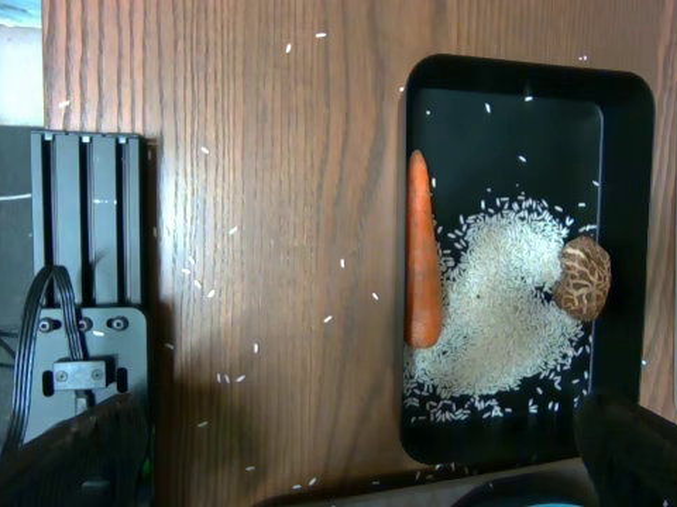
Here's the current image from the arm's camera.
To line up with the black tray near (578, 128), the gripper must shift right.
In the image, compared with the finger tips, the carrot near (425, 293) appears higher.
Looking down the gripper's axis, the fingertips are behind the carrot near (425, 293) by 0.20 metres.
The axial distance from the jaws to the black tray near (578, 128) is 0.29 metres.
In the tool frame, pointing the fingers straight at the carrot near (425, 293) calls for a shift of 0.04 metres to the right and 0.09 metres down.
